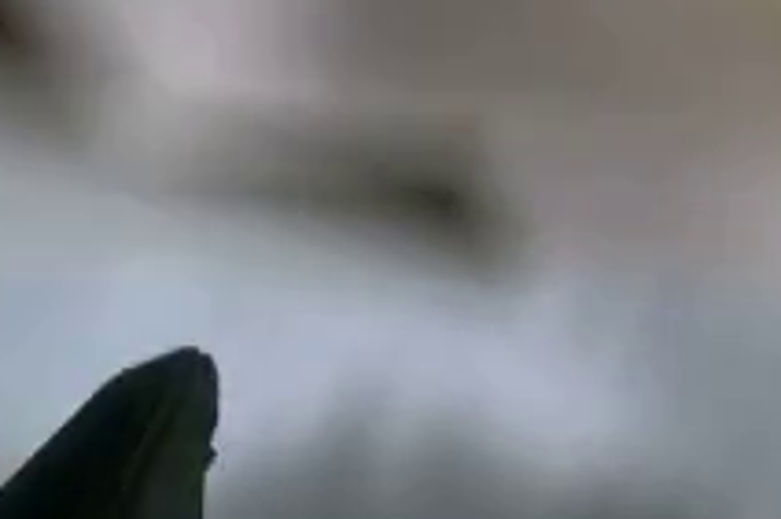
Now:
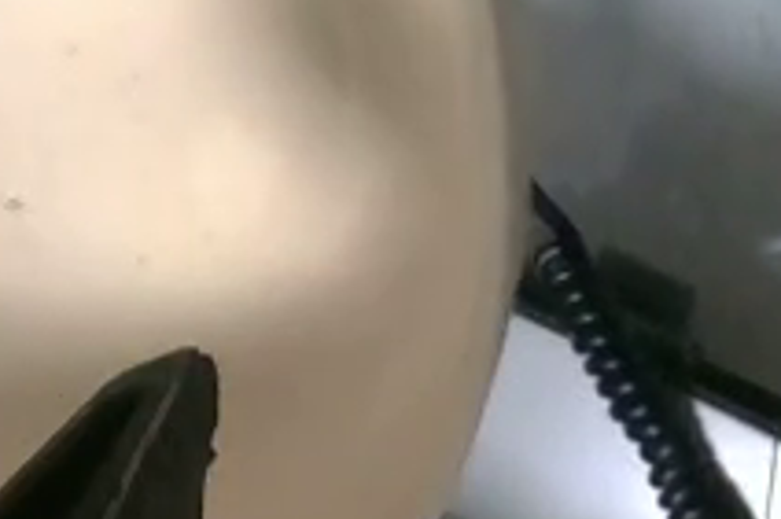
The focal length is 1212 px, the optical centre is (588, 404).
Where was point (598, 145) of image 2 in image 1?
out of view
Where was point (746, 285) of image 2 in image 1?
out of view
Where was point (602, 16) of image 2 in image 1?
[453, 502]
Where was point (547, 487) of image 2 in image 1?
out of view
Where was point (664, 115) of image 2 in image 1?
out of view
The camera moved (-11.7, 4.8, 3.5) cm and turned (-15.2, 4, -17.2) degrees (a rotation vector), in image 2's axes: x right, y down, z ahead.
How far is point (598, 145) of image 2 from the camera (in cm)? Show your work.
In image 1: out of view, so can't triangulate
Estimated depth ≈ 64.6 cm
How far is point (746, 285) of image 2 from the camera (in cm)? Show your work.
In image 1: out of view, so can't triangulate
Estimated depth ≈ 64.1 cm
